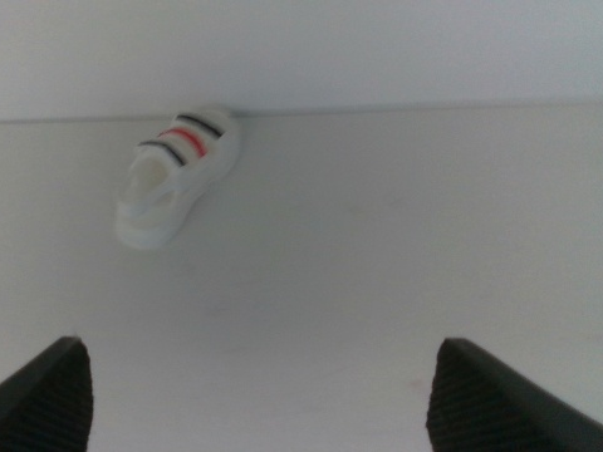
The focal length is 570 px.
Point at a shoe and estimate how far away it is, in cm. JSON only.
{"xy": [177, 176], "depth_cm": 39.3}
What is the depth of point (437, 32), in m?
0.38
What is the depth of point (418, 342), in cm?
36.3
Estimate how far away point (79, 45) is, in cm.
41.3
